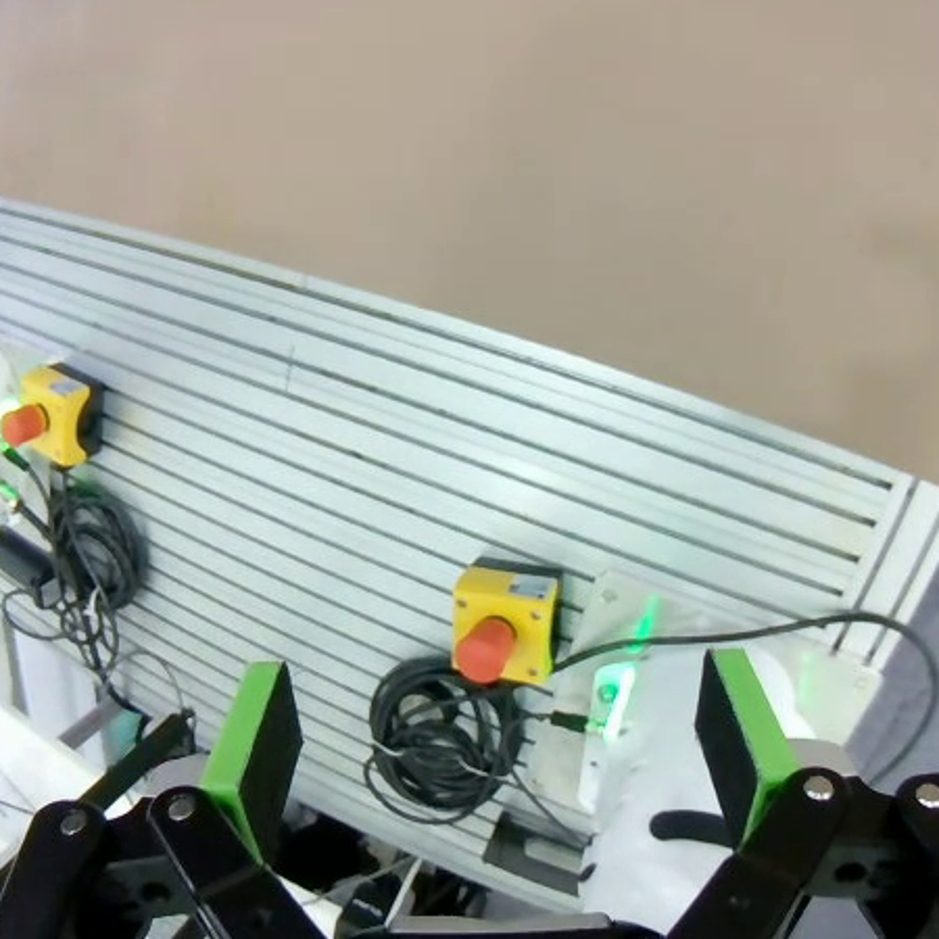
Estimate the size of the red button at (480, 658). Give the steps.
True size ≈ 4.7 cm
Endpoints: (464, 675), (510, 629)
Size in the image = sqrt((510 - 464)^2 + (675 - 629)^2) = 65 px
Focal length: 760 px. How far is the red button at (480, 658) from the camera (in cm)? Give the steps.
Distance = focal length * true size / size in the image = 760 * 4.7 / 65 = 55.0 cm
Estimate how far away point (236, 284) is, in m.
0.61
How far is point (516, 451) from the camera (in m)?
0.57
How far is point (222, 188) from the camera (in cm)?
42.9
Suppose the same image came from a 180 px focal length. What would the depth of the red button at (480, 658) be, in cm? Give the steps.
Distance = focal length * true size / size in the image = 180 * 4.7 / 65 = 13.0 cm
